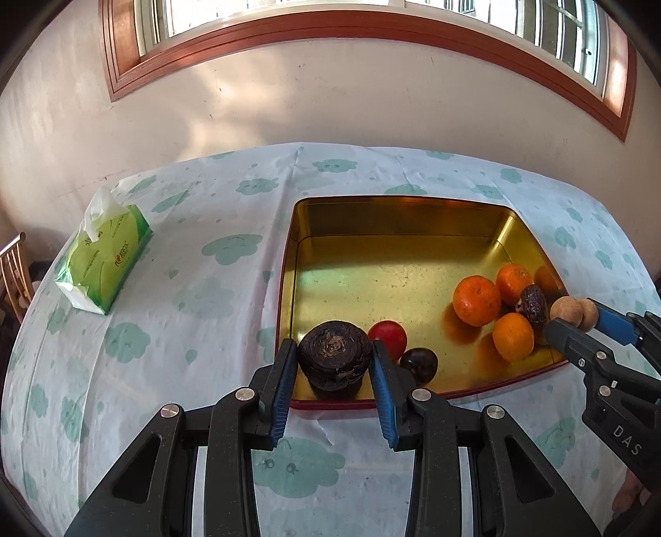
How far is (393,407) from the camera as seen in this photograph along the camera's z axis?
0.238ft

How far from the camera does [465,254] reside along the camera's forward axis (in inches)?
9.61

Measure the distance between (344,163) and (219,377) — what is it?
34.2cm

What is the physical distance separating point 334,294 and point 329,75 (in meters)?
0.47

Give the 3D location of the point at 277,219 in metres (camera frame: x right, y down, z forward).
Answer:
(-0.063, -0.068, 0.282)

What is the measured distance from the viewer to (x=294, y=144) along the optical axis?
1.326ft

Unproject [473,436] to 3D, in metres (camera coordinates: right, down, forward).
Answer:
(0.045, 0.050, 0.061)

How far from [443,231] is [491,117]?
17.22 inches

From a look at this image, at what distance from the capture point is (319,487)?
0.399 ft

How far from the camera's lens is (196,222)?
289mm

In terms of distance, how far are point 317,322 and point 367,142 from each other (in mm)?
481

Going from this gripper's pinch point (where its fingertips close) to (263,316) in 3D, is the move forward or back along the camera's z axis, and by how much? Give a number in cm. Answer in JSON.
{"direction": "forward", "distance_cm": 7.4}

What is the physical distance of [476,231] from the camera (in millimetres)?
250

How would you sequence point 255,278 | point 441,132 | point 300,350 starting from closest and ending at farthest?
point 300,350
point 255,278
point 441,132

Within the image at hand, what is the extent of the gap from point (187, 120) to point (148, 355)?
0.59 m

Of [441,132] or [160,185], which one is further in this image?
[441,132]

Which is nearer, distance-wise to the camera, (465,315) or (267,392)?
(267,392)

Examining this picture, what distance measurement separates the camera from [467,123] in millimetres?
440

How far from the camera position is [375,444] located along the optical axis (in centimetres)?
14.0

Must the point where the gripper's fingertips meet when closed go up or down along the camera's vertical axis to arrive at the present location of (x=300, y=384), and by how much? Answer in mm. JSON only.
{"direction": "down", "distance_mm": 39}

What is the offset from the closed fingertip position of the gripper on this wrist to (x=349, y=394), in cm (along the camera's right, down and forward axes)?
(1.2, 4.4, 3.1)

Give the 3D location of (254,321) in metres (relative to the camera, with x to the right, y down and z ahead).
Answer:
(-0.064, 0.035, 0.201)

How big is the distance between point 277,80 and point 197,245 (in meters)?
0.42

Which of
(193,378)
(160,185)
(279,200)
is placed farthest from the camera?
(160,185)

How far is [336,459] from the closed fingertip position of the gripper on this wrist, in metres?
0.08

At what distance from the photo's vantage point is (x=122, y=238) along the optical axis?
0.723ft

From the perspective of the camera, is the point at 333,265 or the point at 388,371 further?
the point at 333,265
